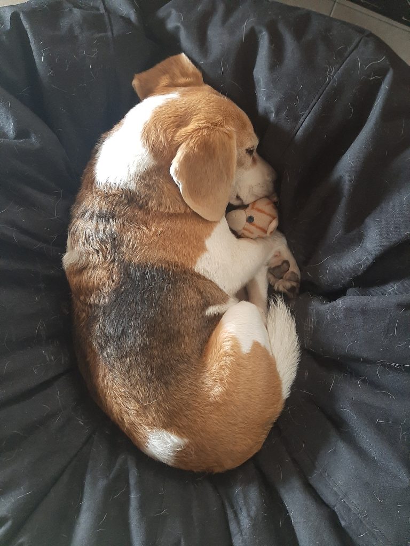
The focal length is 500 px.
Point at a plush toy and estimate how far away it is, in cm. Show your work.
Location: (254, 218)
Edge pixels: (229, 227), (277, 210)
Size in the image = sqrt((277 - 229)^2 + (227 - 210)^2) = 51 px
Real size ≈ 6.9 cm
Depth = focal length * real size / size in the image = 500 * 6.9 / 51 = 67.6 cm
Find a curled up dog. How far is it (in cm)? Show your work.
Location: (181, 277)
Edge pixels: (161, 64), (197, 467)
Size in the image = sqrt((197 - 161)^2 + (467 - 64)^2) = 405 px
Real size ≈ 49.4 cm
Depth = focal length * real size / size in the image = 500 * 49.4 / 405 = 61.0 cm
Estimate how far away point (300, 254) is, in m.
0.677
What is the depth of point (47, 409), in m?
0.601
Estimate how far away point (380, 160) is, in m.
0.569
